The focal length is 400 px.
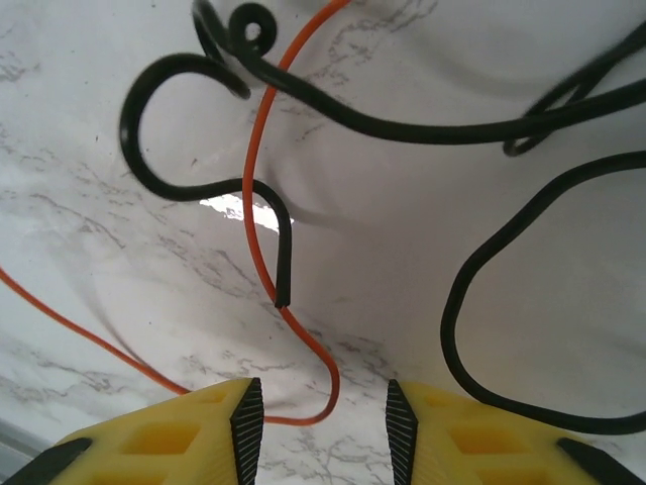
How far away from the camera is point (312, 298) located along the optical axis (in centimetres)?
9.7

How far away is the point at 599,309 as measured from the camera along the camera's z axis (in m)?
0.079

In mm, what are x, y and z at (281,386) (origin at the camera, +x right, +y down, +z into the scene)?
(-12, 39, 110)

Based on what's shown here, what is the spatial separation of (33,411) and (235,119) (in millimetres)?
144

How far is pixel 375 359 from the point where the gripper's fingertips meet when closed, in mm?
15

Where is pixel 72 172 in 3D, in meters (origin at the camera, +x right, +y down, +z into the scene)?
(-0.066, -0.019, 0.103)

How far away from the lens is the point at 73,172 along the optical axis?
10.3 cm

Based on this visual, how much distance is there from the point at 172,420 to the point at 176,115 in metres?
0.064

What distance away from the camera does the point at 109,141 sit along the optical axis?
9.7 cm

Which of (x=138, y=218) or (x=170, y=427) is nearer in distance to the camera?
(x=170, y=427)

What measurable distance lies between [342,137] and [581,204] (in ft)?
0.153

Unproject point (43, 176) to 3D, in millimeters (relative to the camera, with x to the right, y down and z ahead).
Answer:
(-75, -19, 107)

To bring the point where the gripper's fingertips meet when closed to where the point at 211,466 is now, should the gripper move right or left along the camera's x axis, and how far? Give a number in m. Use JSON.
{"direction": "left", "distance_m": 0.018}

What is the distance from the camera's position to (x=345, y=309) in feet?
0.312

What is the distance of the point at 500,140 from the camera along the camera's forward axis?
7.0 cm

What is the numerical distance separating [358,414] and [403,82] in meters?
0.082

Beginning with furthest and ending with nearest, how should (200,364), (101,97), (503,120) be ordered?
1. (200,364)
2. (101,97)
3. (503,120)

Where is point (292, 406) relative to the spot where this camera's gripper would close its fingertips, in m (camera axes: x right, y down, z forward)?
(-0.009, 0.010, 0.019)

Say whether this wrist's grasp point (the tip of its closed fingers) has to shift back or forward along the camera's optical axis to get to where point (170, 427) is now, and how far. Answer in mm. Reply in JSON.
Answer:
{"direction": "back", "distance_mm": 21}

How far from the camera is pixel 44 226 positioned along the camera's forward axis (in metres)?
0.113

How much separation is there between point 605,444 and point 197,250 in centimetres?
10.6

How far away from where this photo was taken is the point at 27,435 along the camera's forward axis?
6.22 inches

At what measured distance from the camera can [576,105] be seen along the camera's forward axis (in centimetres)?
6.5

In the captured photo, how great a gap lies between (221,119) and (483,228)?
60 millimetres

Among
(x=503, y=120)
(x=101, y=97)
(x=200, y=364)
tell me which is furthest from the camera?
(x=200, y=364)

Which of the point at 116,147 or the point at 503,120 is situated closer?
the point at 503,120
